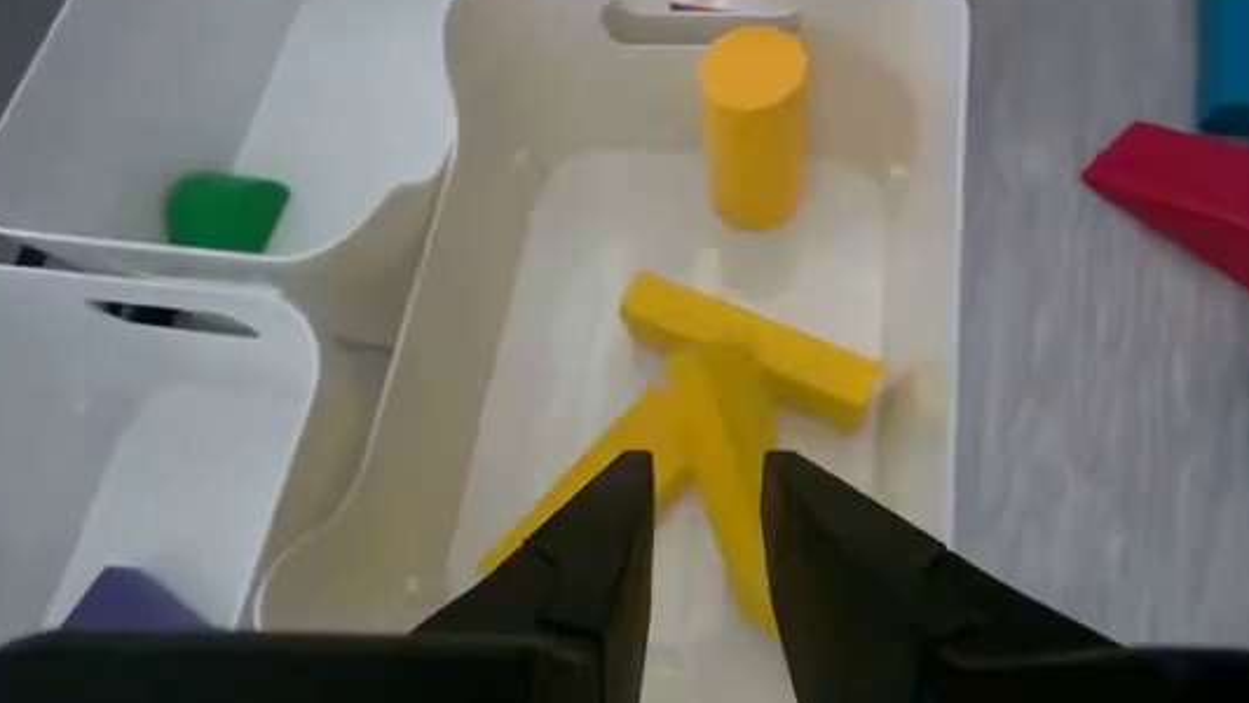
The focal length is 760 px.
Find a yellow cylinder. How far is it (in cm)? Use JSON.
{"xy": [753, 71], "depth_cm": 20.4}
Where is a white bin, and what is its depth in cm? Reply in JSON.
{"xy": [575, 209], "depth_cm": 27.2}
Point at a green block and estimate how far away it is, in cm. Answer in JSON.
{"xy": [226, 207], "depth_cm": 28.4}
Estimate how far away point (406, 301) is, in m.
0.212
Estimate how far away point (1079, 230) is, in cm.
23.9
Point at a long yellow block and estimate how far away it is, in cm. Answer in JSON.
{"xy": [826, 378], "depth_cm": 21.3}
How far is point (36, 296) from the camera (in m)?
0.215
